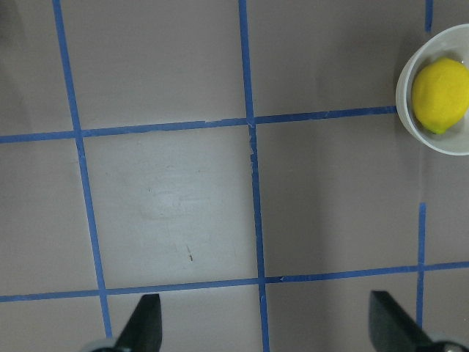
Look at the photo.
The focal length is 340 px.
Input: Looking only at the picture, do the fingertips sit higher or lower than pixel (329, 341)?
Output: Higher.
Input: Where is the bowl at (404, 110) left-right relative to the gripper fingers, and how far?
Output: Right by 18.5 cm.
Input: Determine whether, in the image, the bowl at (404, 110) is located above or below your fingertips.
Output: Above.
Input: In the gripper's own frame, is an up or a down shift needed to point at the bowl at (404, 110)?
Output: Up.
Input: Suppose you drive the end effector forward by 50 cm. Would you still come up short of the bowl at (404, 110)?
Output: No.
